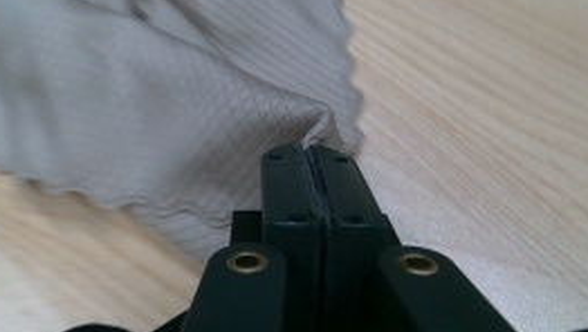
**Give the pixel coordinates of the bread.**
Bread not visible

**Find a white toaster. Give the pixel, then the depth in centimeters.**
No white toaster in this image

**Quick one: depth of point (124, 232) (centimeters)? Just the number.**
12.3

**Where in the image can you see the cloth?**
(126, 45)

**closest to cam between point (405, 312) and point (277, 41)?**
point (405, 312)

